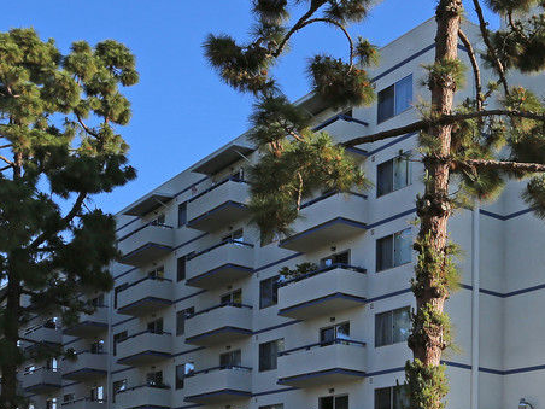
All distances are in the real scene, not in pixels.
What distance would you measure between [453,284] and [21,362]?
26317mm

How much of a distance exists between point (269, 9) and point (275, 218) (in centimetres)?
385

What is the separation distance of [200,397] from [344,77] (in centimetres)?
2962

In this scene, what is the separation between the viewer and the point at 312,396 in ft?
132

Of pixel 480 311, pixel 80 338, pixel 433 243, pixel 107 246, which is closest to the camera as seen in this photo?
pixel 433 243

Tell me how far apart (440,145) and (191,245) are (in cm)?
3516

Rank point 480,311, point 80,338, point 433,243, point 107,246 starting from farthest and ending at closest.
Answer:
point 80,338
point 107,246
point 480,311
point 433,243

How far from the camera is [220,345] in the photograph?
159ft

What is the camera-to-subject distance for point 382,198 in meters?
37.8

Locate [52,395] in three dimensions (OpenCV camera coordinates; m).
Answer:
(-12.91, 11.26, 66.96)

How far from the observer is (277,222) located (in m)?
17.5

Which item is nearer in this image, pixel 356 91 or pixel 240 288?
pixel 356 91

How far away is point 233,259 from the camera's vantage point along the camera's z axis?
46.1 meters

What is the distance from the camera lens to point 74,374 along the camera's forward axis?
60.0m

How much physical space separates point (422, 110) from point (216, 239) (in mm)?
32409

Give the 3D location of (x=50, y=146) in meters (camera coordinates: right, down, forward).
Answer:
(-8.16, -2.12, 42.26)

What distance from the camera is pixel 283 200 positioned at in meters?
17.1

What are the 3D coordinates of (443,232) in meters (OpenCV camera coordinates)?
(2.84, 0.46, 18.35)

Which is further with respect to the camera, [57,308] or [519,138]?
[57,308]

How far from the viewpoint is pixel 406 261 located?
36233 mm

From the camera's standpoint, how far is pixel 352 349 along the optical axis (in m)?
37.2

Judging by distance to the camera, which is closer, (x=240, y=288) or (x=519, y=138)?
(x=519, y=138)

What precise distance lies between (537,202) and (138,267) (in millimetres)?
42052
